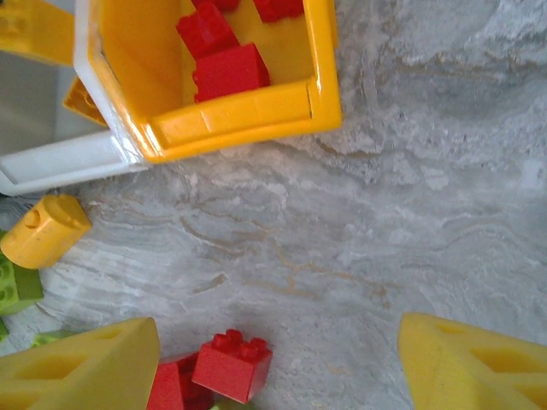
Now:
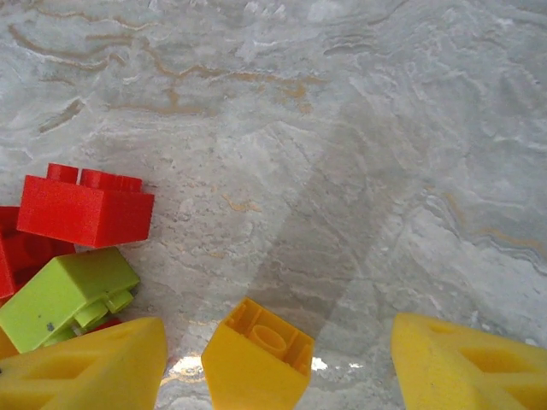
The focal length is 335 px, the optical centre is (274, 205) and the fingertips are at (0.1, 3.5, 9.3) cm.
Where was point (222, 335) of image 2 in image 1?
out of view
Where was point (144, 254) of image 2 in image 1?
[261, 394]
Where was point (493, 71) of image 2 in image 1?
[527, 297]
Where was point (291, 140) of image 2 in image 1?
[375, 326]
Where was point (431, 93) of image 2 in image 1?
[480, 306]
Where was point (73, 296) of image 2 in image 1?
out of view
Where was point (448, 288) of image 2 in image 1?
out of view
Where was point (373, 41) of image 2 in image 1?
[436, 263]
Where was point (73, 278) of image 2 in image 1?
out of view
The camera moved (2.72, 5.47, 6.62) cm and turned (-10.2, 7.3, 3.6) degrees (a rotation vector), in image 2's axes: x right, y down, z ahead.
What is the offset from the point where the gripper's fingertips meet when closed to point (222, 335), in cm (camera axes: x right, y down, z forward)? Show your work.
Same point in image 1: out of view, so can't triangulate
Depth by eye ≈ 10.1 cm
Right of the camera = (x - centre x) · depth / focal length = (222 - 274) · 10.1 / 335 = -1.6 cm
Down from the camera = (y - centre y) · depth / focal length = (335 - 205) · 10.1 / 335 = 3.9 cm
Offset = (right, down, depth) - fingertips = (-1.6, 3.9, 10.1) - (0.1, 3.5, 9.3) = (-1.7, 0.4, 0.8) cm
Between the fingers? maybe
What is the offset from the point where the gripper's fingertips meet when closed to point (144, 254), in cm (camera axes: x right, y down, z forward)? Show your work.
Same point in image 1: (261, 394)
Lens distortion: small
Corrected for the turn = (261, 394) rotated by (10.2, -7.3, -3.6) degrees = (230, 325)
Shift in x = 230 - 144 = 86 px
Pixels from centre = 230 - 274 = -44 px
Depth = (focal length · move right - pixels from centre · move ahead) / shift = (335 · 2.72 - (-44) · 6.62) / 86 = (911.2 - (-291.28)) / 86 = 1202.48 / 86 = 14.0 cm
Right of the camera = (x - centre x) · depth / focal length = (144 - 274) · 14.0 / 335 = -5.4 cm
Down from the camera = (y - centre y) · depth / focal length = (254 - 205) · 14.0 / 335 = 2.0 cm
Offset = (right, down, depth) - fingertips = (-5.4, 2.0, 14.0) - (0.1, 3.5, 9.3) = (-5.5, -1.5, 4.7) cm
Between the fingers? no
